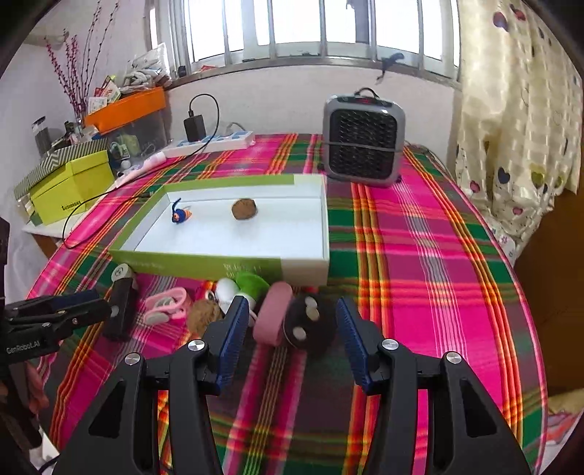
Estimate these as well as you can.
**distance from camera to pixel (x=137, y=307)? In centimeters, please. Reply in plain English.**
Approximately 18.3 cm.

**Estimate the true distance between pixel (x=137, y=307) and pixel (x=428, y=136). In centimeters, please. Reply in plain English.**
~77.0 cm

**Depth reading at pixel (x=367, y=232)? In centimeters, please. Reply in plain English.**
Close to 24.2 cm.

**Depth estimate for pixel (x=428, y=136), please. In centimeters, please. Reply in plain English.**
About 52.2 cm.

**What's the depth of pixel (x=190, y=403) in this frame? In centimeters, please. Reply in plain English.**
4.7 cm.

**What's the camera depth reading for pixel (x=431, y=291)? In centimeters, please. Reply in plain English.**
About 17.9 cm.

**Q: distance between pixel (x=215, y=232) and pixel (x=190, y=403)? In centimeters, please. Reply in plain English.**
Straight line: 22.8 cm.

